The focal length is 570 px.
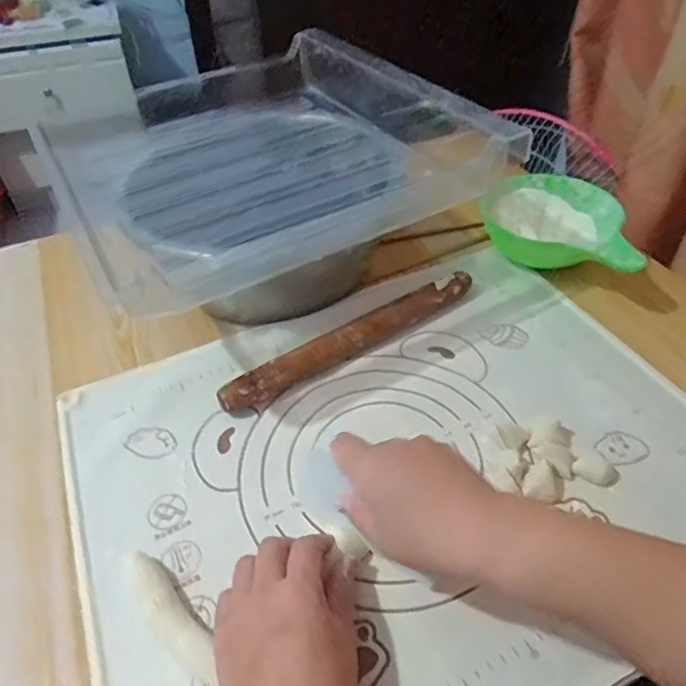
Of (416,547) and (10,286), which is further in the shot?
(10,286)

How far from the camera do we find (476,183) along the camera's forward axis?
1.630 ft

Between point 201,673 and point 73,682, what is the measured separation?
0.083 metres

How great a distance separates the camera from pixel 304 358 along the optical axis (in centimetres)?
51.2

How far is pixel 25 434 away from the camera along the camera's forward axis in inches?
19.64

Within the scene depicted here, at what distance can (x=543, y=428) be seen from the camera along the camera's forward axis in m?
0.461

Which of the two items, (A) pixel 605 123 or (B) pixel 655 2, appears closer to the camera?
(B) pixel 655 2

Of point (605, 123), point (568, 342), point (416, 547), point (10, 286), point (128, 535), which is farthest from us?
point (605, 123)

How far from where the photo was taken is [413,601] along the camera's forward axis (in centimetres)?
37.9

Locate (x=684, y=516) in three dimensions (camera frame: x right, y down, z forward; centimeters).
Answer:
(25.2, 12.8, 41.8)

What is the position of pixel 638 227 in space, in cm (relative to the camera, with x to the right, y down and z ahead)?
(41.7, -16.3, 79.9)

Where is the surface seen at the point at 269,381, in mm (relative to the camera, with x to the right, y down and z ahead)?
(-65, 34, 499)

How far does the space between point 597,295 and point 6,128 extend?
1.603 meters

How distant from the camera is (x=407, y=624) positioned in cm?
37.0

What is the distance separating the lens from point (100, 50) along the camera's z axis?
61.50 inches

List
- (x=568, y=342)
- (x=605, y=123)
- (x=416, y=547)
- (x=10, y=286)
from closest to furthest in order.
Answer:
(x=416, y=547), (x=568, y=342), (x=10, y=286), (x=605, y=123)

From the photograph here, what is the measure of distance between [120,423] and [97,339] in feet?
0.426

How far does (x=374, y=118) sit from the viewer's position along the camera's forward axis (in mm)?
626

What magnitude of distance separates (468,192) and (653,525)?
305 mm

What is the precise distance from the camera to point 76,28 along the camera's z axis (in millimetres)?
1526

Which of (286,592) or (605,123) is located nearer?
(286,592)

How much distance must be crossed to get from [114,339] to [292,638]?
38.6cm

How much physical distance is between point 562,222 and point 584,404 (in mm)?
257
